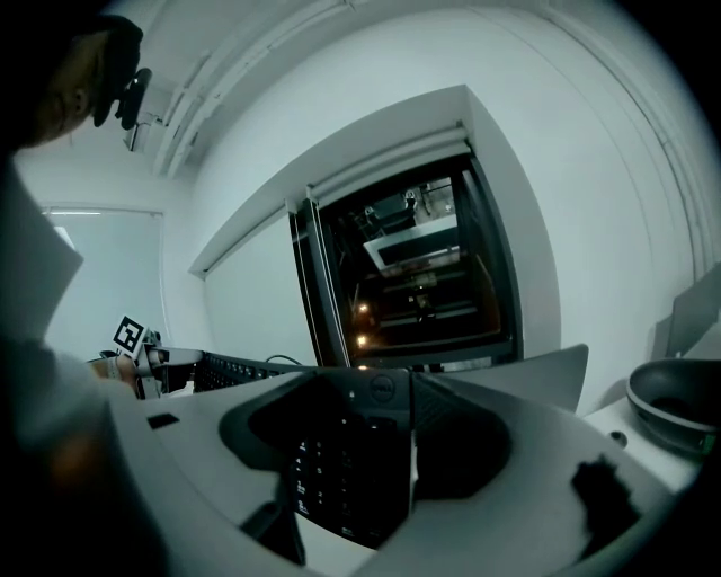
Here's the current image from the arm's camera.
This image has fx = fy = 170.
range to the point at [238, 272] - 96.6 cm
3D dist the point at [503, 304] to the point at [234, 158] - 159.4 cm
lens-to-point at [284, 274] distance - 78.5 cm
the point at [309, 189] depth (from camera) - 70.8 cm
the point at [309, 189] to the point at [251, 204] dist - 30.2 cm
